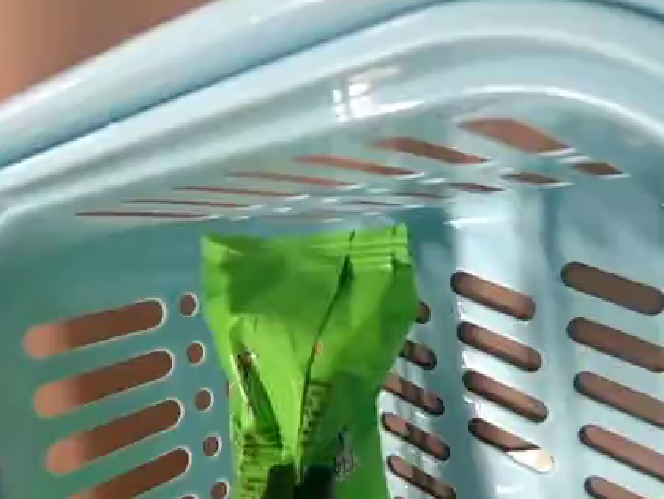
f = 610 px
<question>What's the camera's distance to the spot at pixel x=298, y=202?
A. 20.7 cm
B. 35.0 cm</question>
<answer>A</answer>
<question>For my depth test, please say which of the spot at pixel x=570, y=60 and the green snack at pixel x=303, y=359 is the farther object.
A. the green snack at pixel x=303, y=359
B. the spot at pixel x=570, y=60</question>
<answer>A</answer>
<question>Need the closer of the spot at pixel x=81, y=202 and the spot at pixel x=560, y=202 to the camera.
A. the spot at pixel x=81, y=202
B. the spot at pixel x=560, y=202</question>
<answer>A</answer>
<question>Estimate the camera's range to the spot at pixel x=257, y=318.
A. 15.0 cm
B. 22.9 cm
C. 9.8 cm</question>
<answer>A</answer>
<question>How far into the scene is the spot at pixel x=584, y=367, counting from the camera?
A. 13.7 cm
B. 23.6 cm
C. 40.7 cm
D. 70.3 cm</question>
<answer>B</answer>
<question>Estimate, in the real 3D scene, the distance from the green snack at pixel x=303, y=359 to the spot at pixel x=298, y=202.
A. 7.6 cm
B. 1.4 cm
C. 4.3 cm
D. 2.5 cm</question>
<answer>A</answer>
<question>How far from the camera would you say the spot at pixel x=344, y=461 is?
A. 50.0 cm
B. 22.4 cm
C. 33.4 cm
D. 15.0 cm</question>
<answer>D</answer>
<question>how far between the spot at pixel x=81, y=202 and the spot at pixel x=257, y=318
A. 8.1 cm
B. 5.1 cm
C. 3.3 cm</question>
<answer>B</answer>
